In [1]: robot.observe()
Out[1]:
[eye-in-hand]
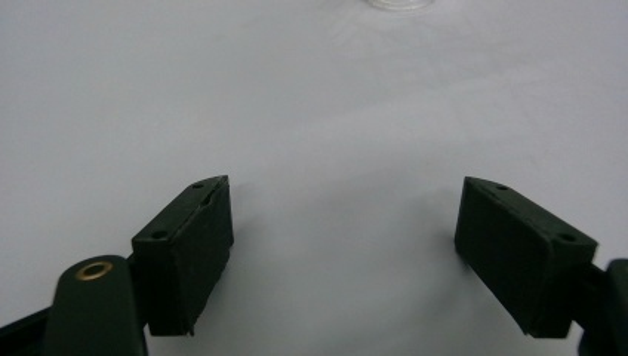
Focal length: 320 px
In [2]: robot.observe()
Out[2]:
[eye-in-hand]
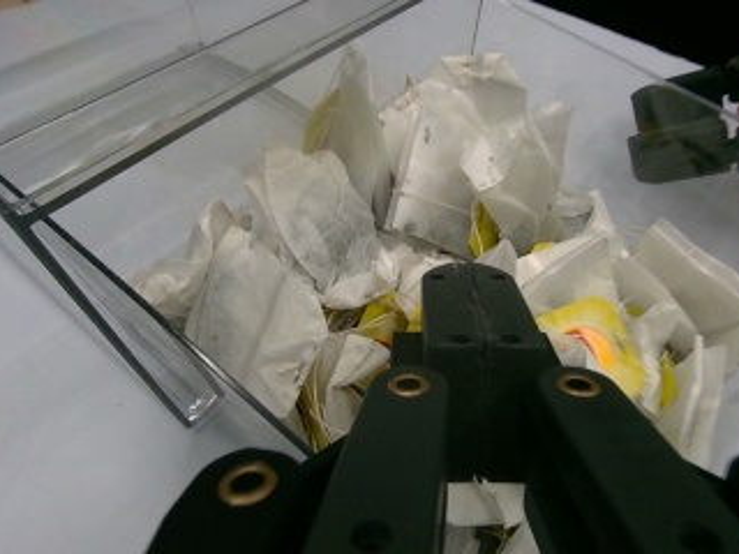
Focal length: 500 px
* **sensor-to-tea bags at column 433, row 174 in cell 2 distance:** 0.154 metres
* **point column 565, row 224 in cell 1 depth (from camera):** 0.069 metres
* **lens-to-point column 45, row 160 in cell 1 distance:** 0.136 metres
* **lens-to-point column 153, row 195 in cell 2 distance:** 0.244 metres
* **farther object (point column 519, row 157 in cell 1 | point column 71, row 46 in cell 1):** point column 71, row 46 in cell 1
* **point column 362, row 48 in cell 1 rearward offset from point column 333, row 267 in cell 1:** 0.047 metres
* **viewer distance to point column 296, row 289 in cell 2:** 0.132 metres
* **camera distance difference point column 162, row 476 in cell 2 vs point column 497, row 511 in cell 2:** 0.074 metres
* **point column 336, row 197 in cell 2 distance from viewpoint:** 0.156 metres
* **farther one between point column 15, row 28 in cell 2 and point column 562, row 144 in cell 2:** point column 15, row 28 in cell 2
